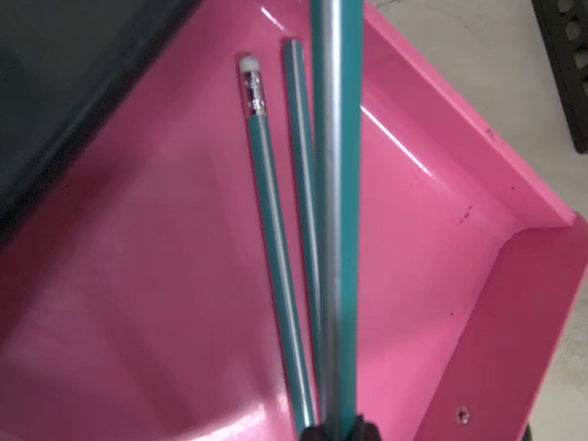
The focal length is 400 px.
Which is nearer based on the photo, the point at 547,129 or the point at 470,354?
the point at 470,354

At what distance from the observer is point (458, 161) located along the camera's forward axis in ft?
0.47

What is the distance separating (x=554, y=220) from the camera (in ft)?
0.46

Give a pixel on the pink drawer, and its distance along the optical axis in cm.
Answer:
(519, 317), 14.1 cm

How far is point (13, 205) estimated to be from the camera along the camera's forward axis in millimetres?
77

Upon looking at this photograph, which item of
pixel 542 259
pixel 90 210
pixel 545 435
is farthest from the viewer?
pixel 545 435

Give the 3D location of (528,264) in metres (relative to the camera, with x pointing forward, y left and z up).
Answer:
(0.148, -0.094, -0.017)

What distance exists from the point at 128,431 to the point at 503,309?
135 mm

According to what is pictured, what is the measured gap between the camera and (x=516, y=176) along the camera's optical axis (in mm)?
131

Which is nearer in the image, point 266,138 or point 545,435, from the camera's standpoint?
point 266,138

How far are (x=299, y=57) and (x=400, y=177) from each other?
5.3cm

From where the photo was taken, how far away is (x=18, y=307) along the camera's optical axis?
11.7 centimetres

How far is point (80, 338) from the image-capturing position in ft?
0.40

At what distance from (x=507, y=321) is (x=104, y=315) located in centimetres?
13.8

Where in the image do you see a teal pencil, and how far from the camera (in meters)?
[337,122], 0.063 meters

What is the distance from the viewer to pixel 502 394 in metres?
0.13

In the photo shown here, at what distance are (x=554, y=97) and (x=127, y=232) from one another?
11.93 inches

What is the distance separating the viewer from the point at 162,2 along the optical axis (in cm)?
8.2

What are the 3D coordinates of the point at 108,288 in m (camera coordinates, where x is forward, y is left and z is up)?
(0.123, 0.052, -0.018)
